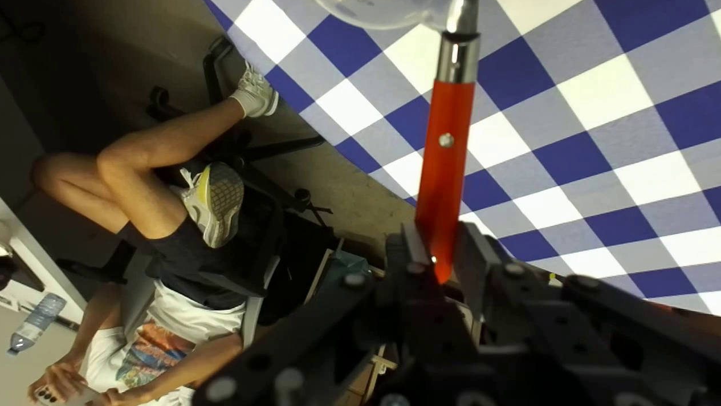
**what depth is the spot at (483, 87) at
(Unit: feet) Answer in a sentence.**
Judging by eye, the spot at (483, 87) is 1 foot from the camera.

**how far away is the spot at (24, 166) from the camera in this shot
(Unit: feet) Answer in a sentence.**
In camera coordinates, the spot at (24, 166) has a depth of 7 feet.

